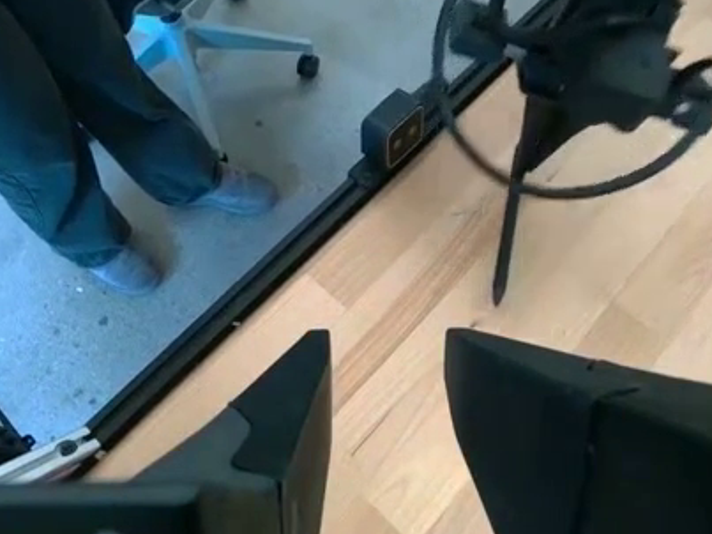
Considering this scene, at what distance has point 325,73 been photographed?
1565 mm

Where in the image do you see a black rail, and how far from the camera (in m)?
(288,244), 0.450 m

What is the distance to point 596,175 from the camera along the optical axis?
476mm

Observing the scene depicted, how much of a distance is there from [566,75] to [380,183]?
170 millimetres

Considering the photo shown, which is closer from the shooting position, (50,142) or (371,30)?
(50,142)

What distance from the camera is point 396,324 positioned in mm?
429

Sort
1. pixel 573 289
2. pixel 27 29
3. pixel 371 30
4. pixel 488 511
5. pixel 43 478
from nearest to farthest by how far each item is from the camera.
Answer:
pixel 488 511 → pixel 43 478 → pixel 573 289 → pixel 27 29 → pixel 371 30

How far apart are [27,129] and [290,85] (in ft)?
2.773

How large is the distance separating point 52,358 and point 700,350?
49.85 inches

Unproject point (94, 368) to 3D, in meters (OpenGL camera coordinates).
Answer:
(-0.582, -0.226, -1.254)

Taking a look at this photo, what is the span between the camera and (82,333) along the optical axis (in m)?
1.286

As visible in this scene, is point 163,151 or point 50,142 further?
point 163,151

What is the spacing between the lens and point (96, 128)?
998 mm

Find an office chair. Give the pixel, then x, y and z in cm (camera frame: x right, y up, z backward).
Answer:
(237, 39), at (-30.4, 58.2, -144.4)

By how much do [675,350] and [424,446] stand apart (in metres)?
0.195

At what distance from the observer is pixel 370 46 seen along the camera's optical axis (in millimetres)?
1597

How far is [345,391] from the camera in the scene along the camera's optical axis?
0.410m

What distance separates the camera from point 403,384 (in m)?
0.412

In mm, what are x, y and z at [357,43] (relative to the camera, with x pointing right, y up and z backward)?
(4, 632, -1604)
